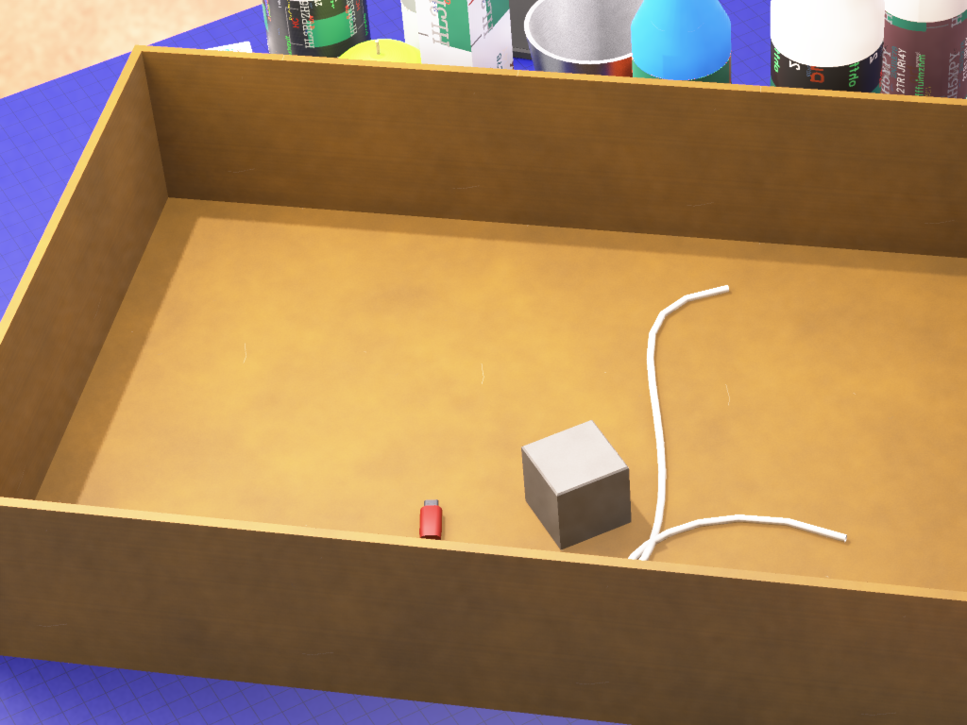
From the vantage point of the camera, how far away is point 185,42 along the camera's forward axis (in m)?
1.938

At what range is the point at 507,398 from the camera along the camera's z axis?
1.644m

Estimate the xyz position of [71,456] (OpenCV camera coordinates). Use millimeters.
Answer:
(-242, 55, 1632)

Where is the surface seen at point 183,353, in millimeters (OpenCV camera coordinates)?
(-182, -5, 1693)

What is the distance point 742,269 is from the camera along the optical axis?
1.716 m

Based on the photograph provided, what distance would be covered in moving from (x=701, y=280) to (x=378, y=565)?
384 millimetres

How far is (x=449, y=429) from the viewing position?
162.7cm

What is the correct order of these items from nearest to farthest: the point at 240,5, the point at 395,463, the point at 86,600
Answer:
1. the point at 86,600
2. the point at 395,463
3. the point at 240,5

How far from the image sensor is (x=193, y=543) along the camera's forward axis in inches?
56.23

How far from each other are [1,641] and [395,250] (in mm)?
385

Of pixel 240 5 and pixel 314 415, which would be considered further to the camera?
pixel 240 5

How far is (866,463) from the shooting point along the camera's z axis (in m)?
1.584

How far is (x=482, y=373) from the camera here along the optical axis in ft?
5.452

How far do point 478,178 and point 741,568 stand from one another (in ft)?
1.133

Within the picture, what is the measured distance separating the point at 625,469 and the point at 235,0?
68.12 inches

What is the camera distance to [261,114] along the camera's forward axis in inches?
68.65

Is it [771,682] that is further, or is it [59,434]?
[59,434]

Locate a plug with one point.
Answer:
[431, 520]
